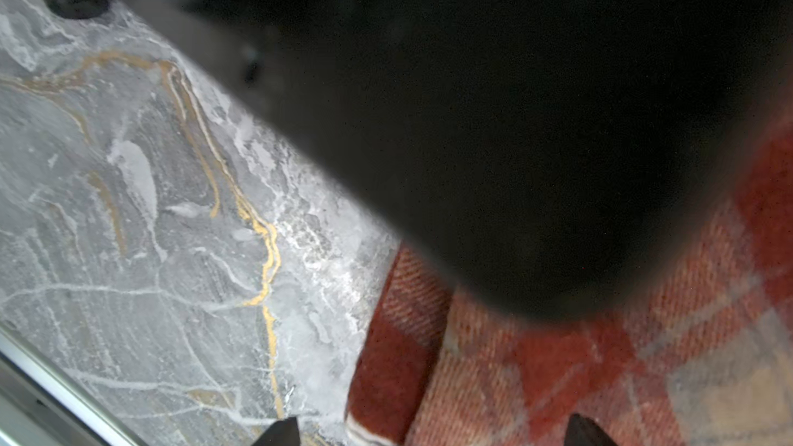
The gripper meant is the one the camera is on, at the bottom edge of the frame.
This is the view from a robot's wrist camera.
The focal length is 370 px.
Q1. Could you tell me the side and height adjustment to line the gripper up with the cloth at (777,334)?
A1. Move 10.1 cm to the right and 1.4 cm up.

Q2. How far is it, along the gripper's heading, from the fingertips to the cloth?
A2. Looks like 2.4 cm.

